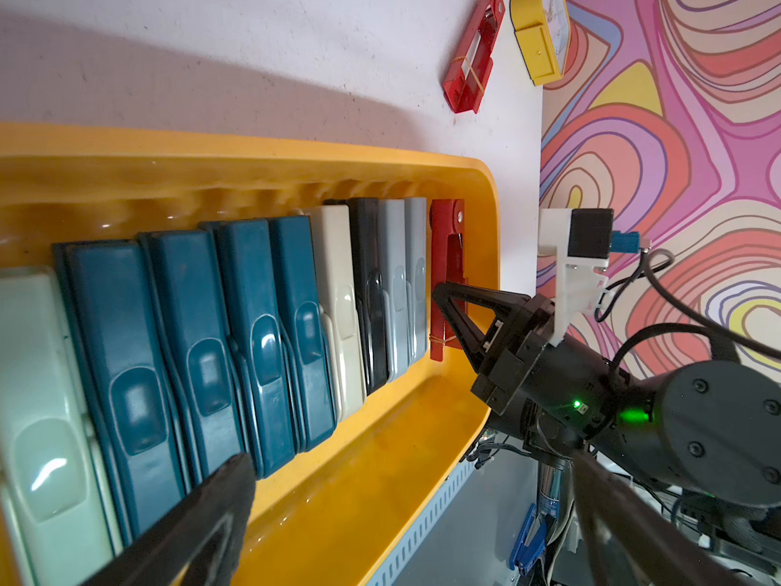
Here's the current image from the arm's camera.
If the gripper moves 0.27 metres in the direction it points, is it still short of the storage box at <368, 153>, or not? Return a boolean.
False

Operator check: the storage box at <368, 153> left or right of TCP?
Left

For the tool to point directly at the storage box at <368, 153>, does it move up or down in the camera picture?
Up

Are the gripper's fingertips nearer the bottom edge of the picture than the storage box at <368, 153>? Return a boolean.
True

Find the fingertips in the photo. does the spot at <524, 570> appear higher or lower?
Lower

